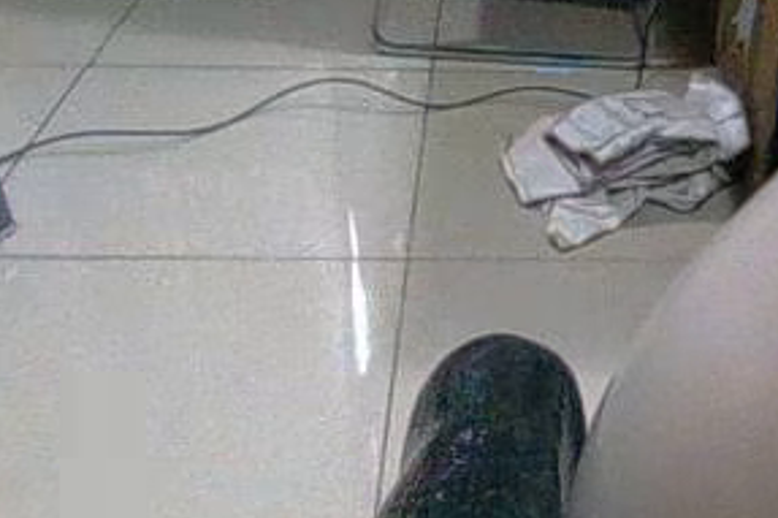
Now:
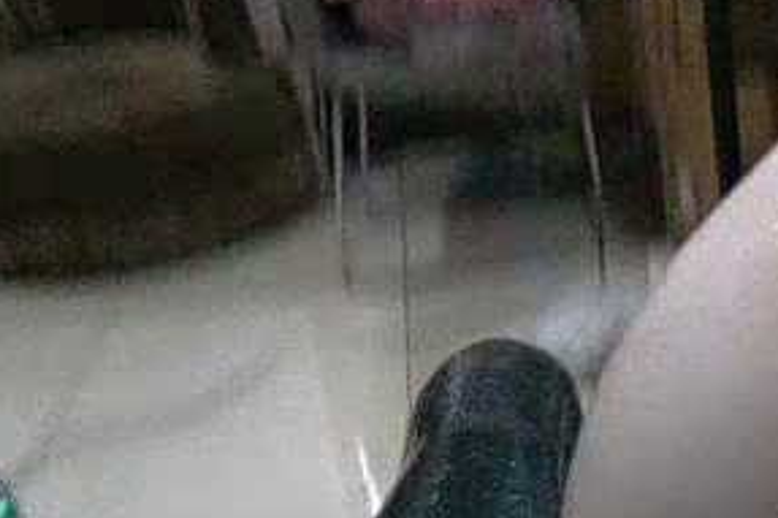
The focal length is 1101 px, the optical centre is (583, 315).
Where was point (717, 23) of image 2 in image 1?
out of view
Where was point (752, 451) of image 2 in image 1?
moved
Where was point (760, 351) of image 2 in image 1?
moved
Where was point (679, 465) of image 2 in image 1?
moved
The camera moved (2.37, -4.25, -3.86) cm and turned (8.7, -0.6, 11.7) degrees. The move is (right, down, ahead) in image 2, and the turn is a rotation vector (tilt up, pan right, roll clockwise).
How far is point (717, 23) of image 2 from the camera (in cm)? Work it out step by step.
In image 1: out of view, so can't triangulate
Depth by eye ≈ 104.5 cm
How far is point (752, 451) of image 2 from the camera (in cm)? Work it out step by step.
In image 1: it moved, so can't triangulate
Depth by eye ≈ 5.8 cm
